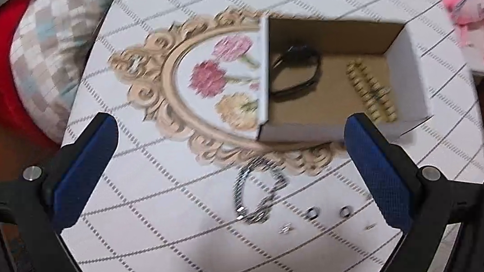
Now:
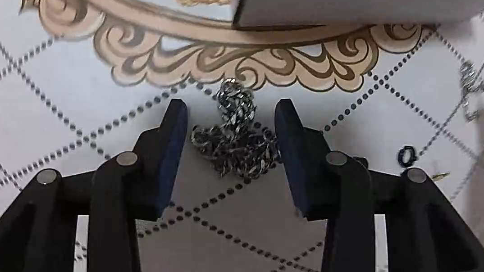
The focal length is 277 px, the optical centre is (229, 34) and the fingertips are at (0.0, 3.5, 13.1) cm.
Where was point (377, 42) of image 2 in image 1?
[334, 150]
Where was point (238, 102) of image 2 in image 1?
[255, 176]
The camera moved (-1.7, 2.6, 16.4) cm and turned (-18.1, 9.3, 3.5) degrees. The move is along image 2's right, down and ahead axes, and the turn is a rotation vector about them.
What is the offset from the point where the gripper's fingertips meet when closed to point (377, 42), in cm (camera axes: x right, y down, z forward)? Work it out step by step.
In image 1: (334, 150)
Lens distortion: large, but it has little effect on this depth
Corrected for the turn = (334, 150) rotated by (18.1, -9.3, -3.5) degrees = (283, 49)
Shift in x = 283 - 377 = -94 px
Pixels from centre = 283 - 229 = 54 px
Depth = (focal length × move right - pixels from centre × move ahead) / shift = (277 × (-1.7) - 54 × 16.4) / (-94) = (-470.9 - 885.6) / (-94) = -1356.5 / (-94) = 14.4 cm
Right of the camera ≈ 8.5 cm
Down from the camera ≈ 0.5 cm
From the fingertips = (right, down, depth) - fingertips = (8.5, 0.5, 14.4) - (0.0, 3.5, 13.1) = (8.5, -3.0, 1.3) cm
Between the fingers? no
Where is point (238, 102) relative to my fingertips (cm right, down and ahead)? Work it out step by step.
In image 1: (255, 176)
Lens distortion: too large to triangulate
Estimated depth ≈ 13.1 cm
Right of the camera = (x - centre x) × depth / focal length = (238 - 229) × 13.1 / 277 = 0.4 cm
Down from the camera = (y - centre y) × depth / focal length = (102 - 34) × 13.1 / 277 = 3.2 cm
From the fingertips = (right, down, depth) - fingertips = (0.4, 3.2, 13.1) - (0.0, 3.5, 13.1) = (0.4, -0.3, 0.0) cm
Between the fingers? yes
